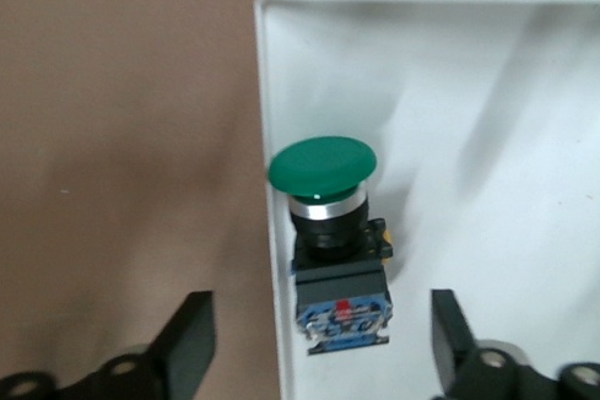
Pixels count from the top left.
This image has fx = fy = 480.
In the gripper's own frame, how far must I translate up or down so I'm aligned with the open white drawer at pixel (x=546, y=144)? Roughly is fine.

Move 0.05 metres up.

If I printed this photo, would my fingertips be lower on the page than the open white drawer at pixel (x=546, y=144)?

Yes.

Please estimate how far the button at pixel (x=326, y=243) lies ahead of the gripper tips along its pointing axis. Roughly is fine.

Close to 0.02 metres.

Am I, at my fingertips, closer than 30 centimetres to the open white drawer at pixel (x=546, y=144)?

Yes.

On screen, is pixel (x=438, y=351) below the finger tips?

Yes.

